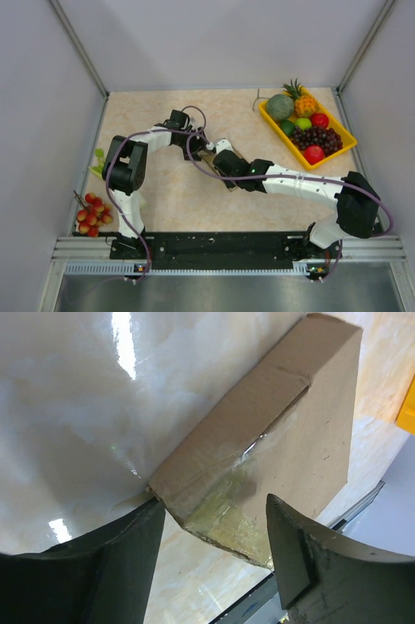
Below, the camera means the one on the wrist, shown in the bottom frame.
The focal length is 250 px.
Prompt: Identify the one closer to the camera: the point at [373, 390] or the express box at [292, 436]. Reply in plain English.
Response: For the point at [373, 390] versus the express box at [292, 436], closer to the camera is the express box at [292, 436].

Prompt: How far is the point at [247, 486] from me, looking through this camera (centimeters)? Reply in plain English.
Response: From where the picture was taken, the point at [247, 486] is about 13.9 centimeters away.

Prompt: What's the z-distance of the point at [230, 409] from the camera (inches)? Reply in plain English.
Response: Along the camera's viewing axis, the point at [230, 409] is 5.2 inches out.

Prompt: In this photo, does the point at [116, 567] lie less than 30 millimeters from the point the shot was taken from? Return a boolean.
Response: false

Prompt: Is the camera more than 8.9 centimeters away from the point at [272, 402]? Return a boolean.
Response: true

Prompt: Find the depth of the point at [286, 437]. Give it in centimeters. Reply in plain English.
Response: Relative to the camera, the point at [286, 437] sits at a depth of 13.7 centimeters.

